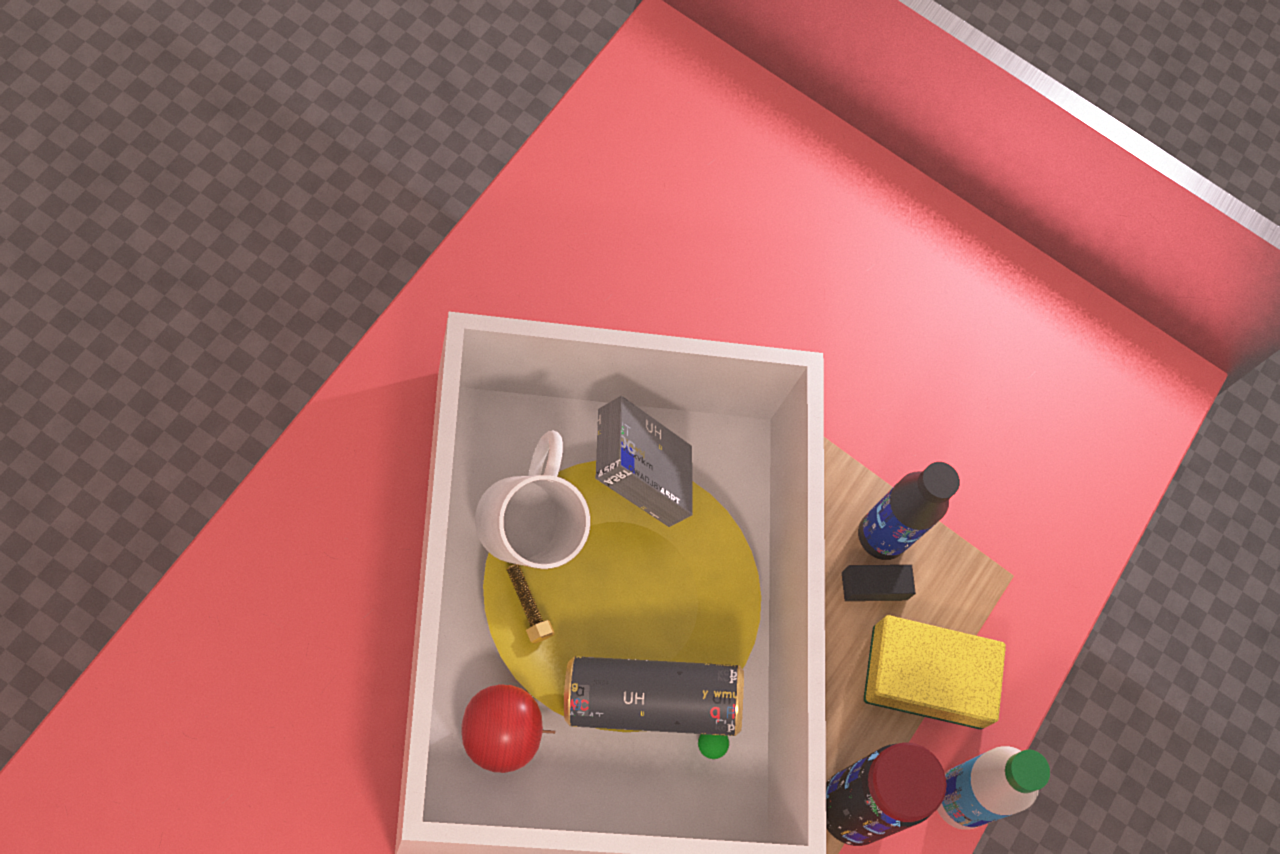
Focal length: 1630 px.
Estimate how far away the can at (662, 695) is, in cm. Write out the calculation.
Real size ≈ 13.3 cm
Endpoints: (564, 691), (742, 700)
Size in pixels = √((742 − 564)² + (700 − 691)²) = 178 px
Distance from the camera = focal length × real size / size in pixels = 1630 × 13.3 / 178 = 121.8 cm
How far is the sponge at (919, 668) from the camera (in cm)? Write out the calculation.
Real size ≈ 11.0 cm
Endpoints: (869, 657), (1001, 687)
Size in pixels = √((1001 − 869)² + (687 − 657)²) = 135 px
Distance from the camera = focal length × real size / size in pixels = 1630 × 11.0 / 135 = 132.8 cm
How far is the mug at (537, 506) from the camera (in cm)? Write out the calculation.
Real size ≈ 7.7 cm
Endpoints: (509, 477), (579, 550)
Size in pixels = √((579 − 509)² + (550 − 477)²) = 101 px
Distance from the camera = focal length × real size / size in pixels = 1630 × 7.7 / 101 = 124.3 cm
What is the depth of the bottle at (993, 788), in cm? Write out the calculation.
Real size ≈ 4.8 cm
Endpoints: (981, 755), (1004, 817)
Size in pixels = √((1004 − 981)² + (817 − 755)²) = 66 px
Distance from the camera = focal length × real size / size in pixels = 1630 × 4.8 / 66 = 118.5 cm
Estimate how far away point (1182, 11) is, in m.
2.545
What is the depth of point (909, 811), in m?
1.164
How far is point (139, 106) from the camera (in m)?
2.161
